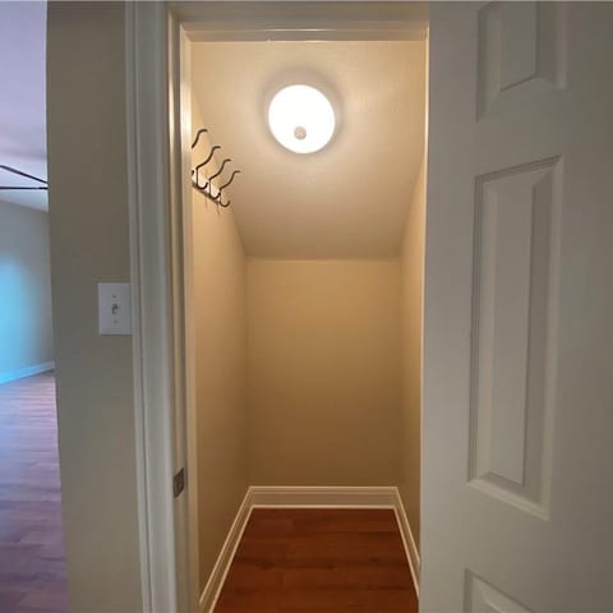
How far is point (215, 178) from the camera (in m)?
1.40
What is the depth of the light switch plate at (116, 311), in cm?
73.6
